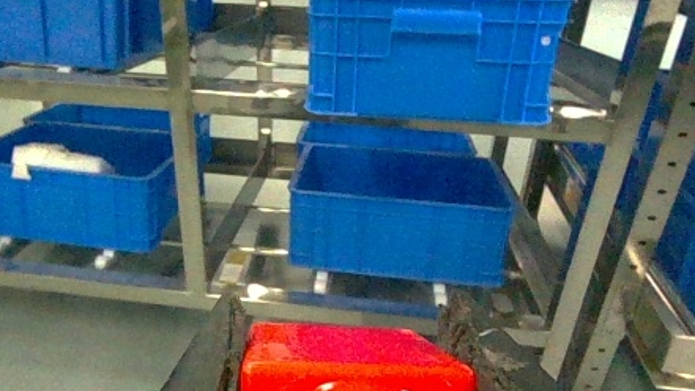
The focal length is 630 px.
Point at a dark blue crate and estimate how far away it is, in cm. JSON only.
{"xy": [429, 40], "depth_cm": 78.4}
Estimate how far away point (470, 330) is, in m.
0.09
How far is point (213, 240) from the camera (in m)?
1.38
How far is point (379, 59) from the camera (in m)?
0.81
